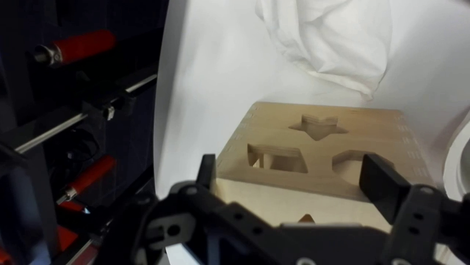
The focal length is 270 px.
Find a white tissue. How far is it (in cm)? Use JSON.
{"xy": [330, 34], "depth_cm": 20.9}
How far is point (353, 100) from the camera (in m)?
0.26
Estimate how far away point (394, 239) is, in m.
0.08
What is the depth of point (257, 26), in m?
0.25
